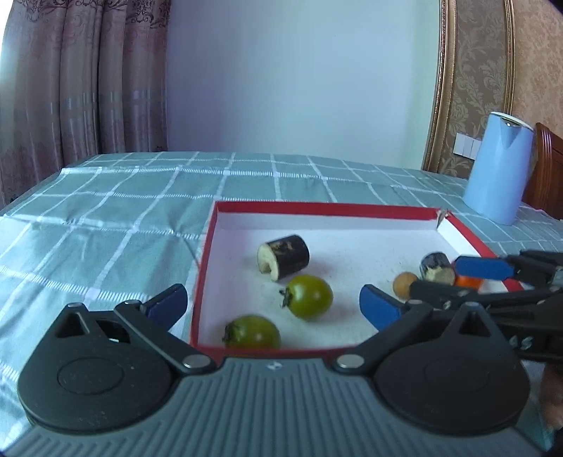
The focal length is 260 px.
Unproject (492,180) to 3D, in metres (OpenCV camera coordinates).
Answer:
(0.464, -0.088, 0.408)

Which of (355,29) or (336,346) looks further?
(355,29)

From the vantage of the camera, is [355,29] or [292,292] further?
[355,29]

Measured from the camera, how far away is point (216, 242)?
0.266 metres

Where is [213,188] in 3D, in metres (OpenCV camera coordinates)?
(-0.096, -0.054, 0.406)

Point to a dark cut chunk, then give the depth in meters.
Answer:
(283, 257), 0.214 meters

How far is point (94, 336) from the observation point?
6.1 centimetres

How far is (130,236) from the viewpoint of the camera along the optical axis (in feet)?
0.879

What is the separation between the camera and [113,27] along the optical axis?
2.020 ft

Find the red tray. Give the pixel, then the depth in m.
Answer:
[316, 207], 0.307 m

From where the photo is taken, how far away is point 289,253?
21.7 cm

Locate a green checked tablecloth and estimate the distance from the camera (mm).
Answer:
[116, 207], 324 mm

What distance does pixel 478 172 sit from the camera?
44.2 cm

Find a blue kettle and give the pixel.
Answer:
(497, 168)

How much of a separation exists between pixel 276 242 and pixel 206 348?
0.380 feet

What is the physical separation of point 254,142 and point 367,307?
3.701ft

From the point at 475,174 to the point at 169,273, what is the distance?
61.1cm

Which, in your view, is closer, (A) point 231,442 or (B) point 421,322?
(A) point 231,442

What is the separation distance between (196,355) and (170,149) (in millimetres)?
1357

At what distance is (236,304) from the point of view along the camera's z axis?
200mm

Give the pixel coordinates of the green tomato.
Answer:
(309,297)

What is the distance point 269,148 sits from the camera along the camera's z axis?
1164 millimetres
